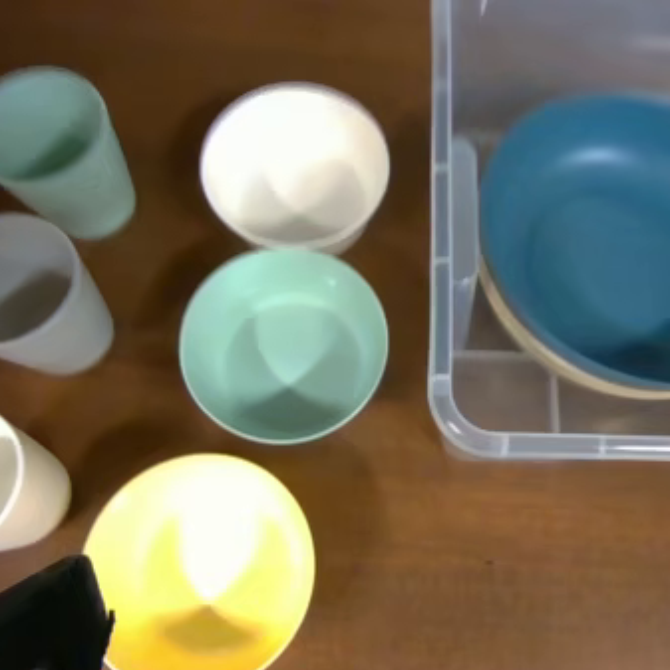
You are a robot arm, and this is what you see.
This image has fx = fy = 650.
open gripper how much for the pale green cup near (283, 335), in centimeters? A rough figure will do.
Best guess: 12 cm.

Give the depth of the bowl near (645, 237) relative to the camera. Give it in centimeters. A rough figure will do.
It's about 43 cm away.

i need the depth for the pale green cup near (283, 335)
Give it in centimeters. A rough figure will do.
Roughly 42 cm from the viewpoint.

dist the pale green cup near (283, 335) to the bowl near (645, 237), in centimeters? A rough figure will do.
Around 25 cm.

